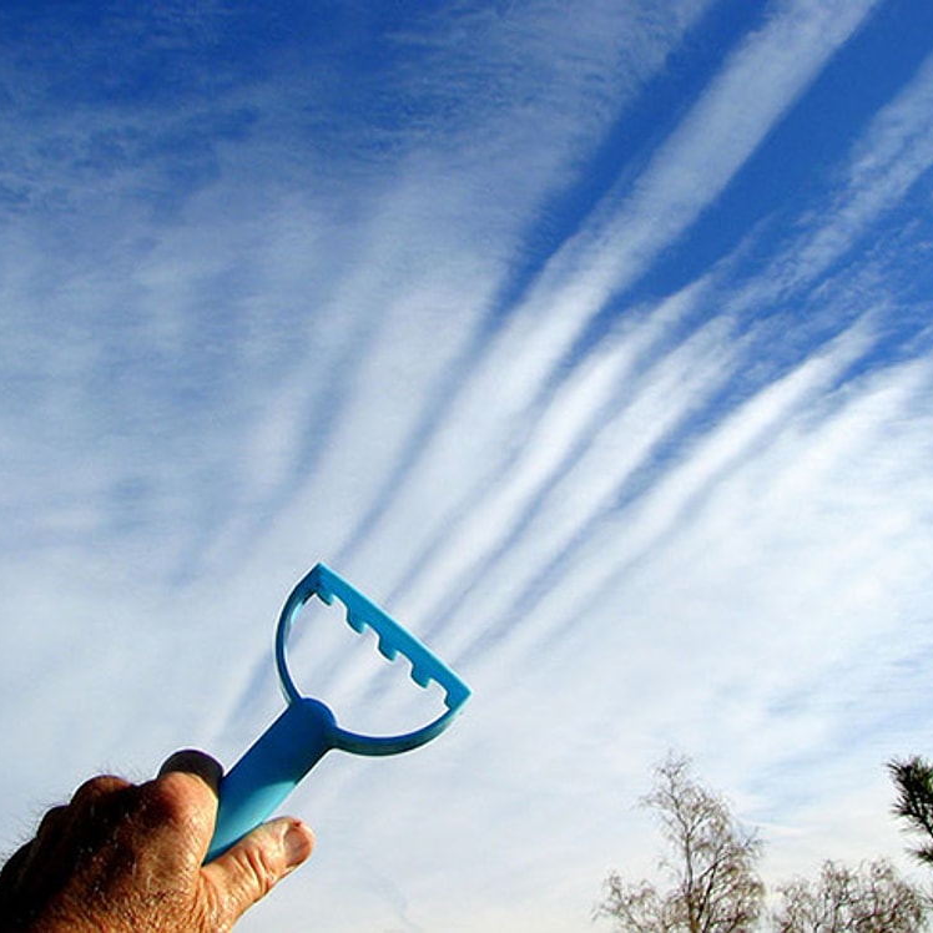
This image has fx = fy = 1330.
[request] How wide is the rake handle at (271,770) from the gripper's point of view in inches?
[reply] About 0.9in.
